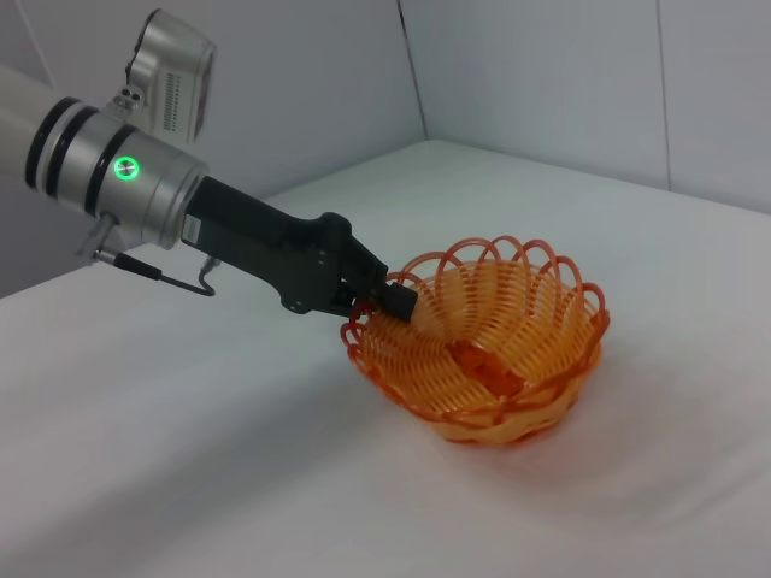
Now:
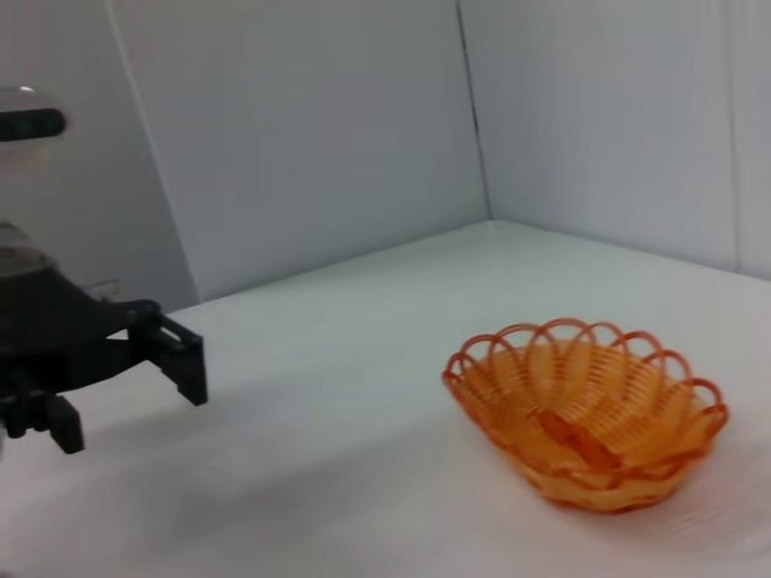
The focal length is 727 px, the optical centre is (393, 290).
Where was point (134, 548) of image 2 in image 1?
[46, 536]
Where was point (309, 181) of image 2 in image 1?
[228, 112]
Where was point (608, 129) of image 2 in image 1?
[536, 42]
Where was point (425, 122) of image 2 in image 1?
[349, 39]
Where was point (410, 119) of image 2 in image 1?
[332, 37]
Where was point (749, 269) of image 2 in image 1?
[678, 186]
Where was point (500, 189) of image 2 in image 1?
[433, 108]
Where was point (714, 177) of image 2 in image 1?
[642, 92]
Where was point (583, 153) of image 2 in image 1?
[512, 68]
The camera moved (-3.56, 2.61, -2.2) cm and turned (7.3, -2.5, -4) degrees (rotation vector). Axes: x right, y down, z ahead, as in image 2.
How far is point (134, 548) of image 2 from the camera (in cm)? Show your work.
In image 1: (46, 536)
Lens distortion: small
With the camera's turn undone = (46, 536) rotated by (-7.3, 2.5, 4) degrees = (48, 613)
Parallax in x = 48 − 134 = -86 px
Pixels from centre = 48 − 393 = -345 px
Depth = (focal length × move right − pixels from centre × move ahead) ÷ parallax = (727 × (-3.56) − (-345) × (-2.2)) ÷ (-86) = (-2588.12 − 759) ÷ (-86) = -3347.12 ÷ (-86) = 38.9 cm
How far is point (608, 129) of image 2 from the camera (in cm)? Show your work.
In image 1: (536, 42)
Lens distortion: small
With the camera's turn undone = (536, 42) rotated by (-7.3, 2.5, 4) degrees = (577, 151)
Parallax in x = 577 − 608 = -31 px
Pixels from centre = 577 − 393 = 184 px
Depth = (focal length × move right − pixels from centre × move ahead) ÷ parallax = (727 × (-3.56) − 184 × (-2.2)) ÷ (-31) = (-2588.12 − (-404.8)) ÷ (-31) = -2183.32 ÷ (-31) = 70.4 cm
